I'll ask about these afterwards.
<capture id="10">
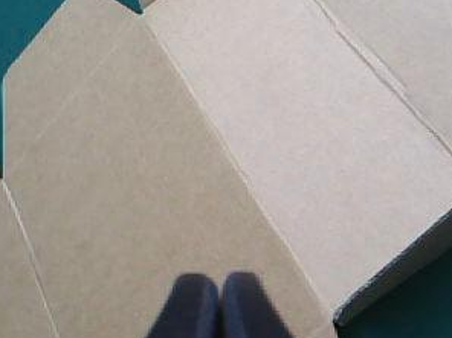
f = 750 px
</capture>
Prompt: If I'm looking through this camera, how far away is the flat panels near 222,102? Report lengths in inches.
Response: Roughly 19.2 inches

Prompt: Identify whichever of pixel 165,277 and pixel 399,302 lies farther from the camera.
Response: Pixel 165,277

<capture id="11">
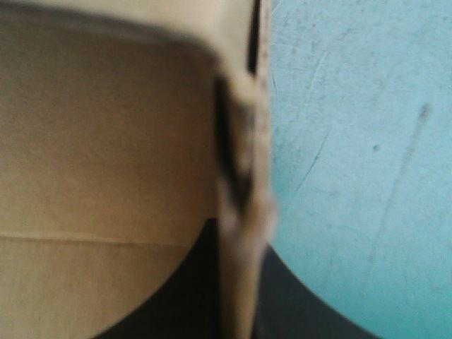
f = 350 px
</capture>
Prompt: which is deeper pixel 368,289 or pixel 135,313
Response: Pixel 368,289

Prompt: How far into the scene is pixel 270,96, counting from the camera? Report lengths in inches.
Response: Roughly 8.8 inches

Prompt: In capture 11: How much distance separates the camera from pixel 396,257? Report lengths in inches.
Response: Roughly 8.8 inches

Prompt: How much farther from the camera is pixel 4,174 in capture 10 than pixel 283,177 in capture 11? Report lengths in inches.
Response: 14.8 inches

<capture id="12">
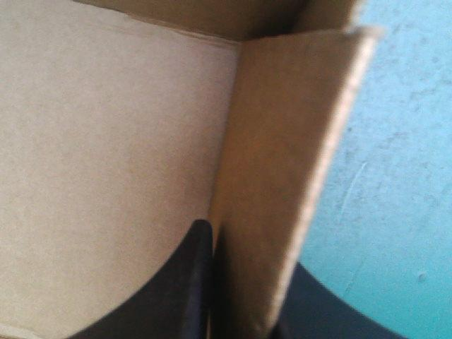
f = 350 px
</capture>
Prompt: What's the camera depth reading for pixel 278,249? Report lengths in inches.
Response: Roughly 2.5 inches

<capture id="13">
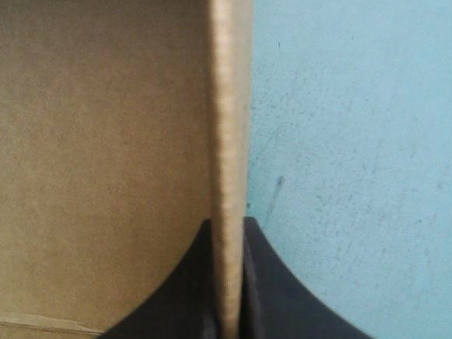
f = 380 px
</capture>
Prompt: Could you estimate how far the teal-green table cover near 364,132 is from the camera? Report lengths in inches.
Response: Roughly 14.9 inches

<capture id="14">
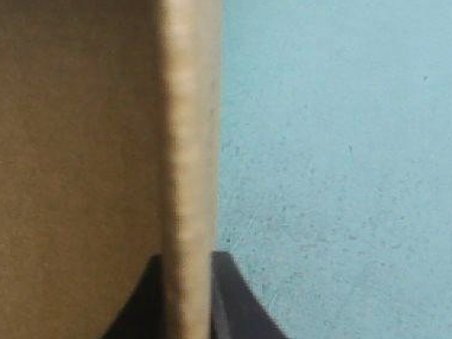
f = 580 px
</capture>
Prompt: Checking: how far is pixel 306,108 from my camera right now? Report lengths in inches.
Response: Roughly 18.2 inches

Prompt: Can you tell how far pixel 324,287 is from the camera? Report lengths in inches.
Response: Roughly 16.1 inches

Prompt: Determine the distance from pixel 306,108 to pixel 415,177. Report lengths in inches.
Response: Roughly 3.7 inches

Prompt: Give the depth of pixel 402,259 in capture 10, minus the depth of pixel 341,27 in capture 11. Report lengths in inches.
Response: 4.8 inches

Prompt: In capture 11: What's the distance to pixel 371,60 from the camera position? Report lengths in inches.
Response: Roughly 8.8 inches

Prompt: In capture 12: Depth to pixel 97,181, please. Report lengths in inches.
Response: Roughly 6.6 inches

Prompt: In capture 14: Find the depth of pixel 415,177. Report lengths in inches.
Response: Roughly 17.4 inches

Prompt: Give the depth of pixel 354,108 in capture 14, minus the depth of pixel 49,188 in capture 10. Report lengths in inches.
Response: -4.0 inches

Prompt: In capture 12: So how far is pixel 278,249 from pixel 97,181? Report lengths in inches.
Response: Roughly 4.9 inches

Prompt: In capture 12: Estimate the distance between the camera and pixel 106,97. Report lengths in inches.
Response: Roughly 6.3 inches

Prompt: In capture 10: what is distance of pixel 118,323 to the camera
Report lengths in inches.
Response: Roughly 19.3 inches

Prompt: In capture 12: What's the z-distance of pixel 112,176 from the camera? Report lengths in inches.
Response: Roughly 6.5 inches

